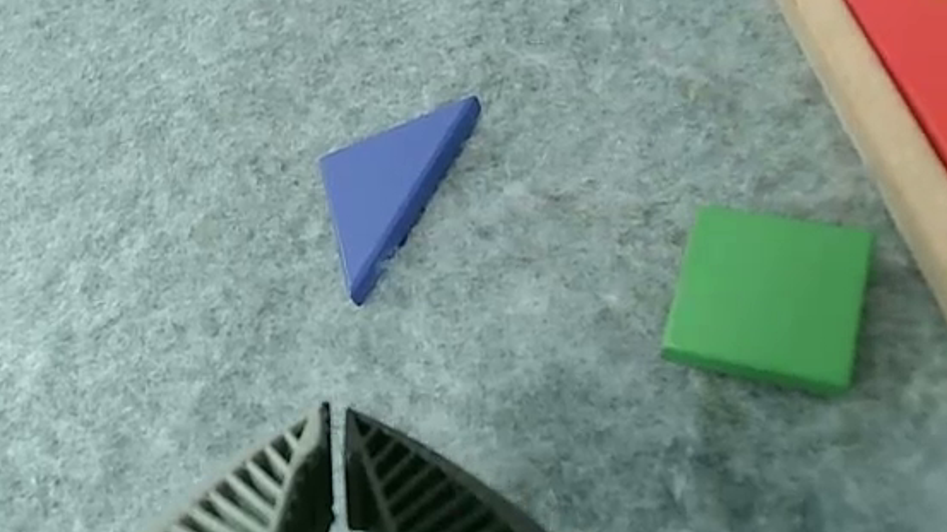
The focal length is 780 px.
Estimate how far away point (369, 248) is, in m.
0.197
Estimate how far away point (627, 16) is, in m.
0.209
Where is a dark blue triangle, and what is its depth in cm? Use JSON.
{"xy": [394, 192], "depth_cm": 20.2}
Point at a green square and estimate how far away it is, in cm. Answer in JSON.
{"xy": [769, 300], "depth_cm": 15.7}
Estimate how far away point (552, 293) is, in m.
0.182
